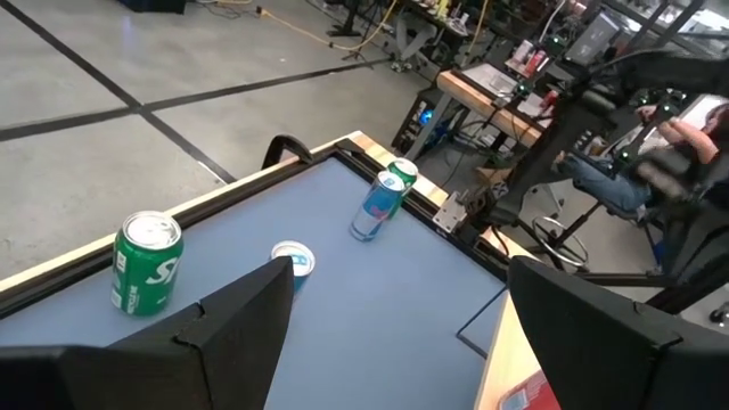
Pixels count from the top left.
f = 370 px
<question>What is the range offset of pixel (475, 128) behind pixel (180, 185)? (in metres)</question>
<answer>About 1.31 m</answer>
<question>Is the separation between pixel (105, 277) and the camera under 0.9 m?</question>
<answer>Yes</answer>
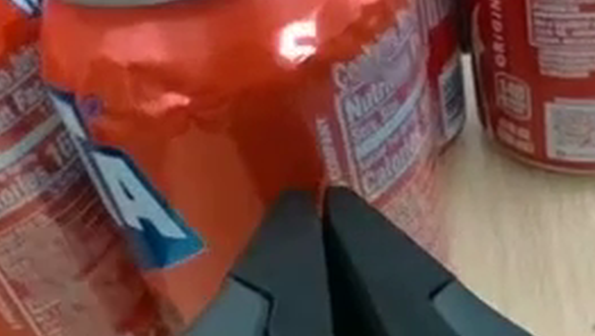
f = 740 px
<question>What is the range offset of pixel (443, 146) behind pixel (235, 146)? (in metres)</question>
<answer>About 0.12 m</answer>
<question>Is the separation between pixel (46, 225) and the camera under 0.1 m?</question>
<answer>No</answer>
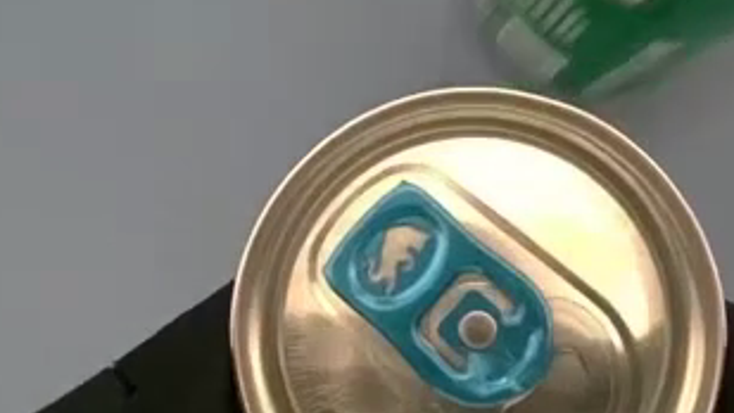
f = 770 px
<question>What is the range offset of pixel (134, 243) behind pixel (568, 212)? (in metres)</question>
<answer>About 0.14 m</answer>
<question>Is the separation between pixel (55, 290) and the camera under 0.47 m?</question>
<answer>Yes</answer>
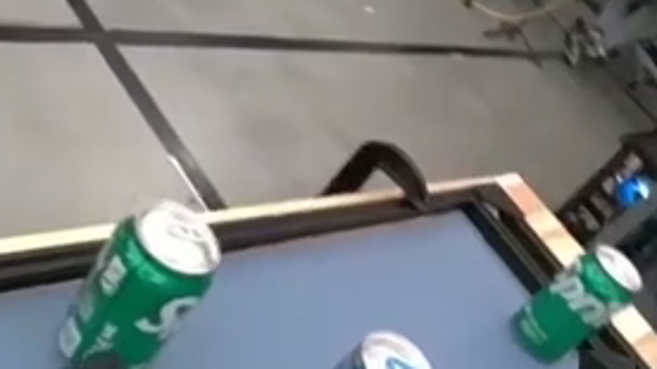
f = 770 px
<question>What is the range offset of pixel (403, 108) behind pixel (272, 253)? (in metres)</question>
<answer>About 2.17 m</answer>
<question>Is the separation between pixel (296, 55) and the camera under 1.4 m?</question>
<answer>No</answer>
